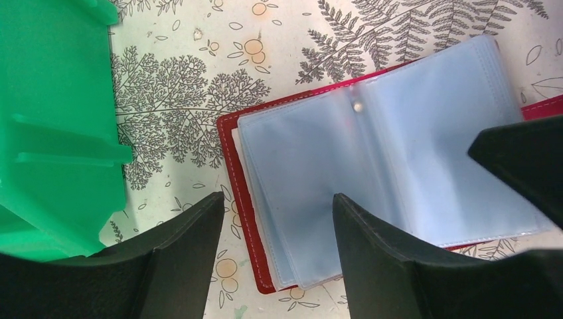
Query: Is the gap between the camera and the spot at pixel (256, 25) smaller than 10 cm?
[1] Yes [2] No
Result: [2] No
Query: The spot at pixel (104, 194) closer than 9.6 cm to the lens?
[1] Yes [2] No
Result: [2] No
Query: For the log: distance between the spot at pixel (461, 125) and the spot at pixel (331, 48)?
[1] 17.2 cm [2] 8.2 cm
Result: [2] 8.2 cm
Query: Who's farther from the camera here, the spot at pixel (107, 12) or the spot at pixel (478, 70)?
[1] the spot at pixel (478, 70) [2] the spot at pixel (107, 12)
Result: [2] the spot at pixel (107, 12)
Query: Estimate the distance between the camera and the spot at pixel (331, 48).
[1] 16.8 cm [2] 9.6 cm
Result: [1] 16.8 cm
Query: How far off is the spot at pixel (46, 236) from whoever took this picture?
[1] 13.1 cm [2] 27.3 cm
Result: [1] 13.1 cm
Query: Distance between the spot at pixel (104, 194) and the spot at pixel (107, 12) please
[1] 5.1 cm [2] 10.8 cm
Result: [2] 10.8 cm
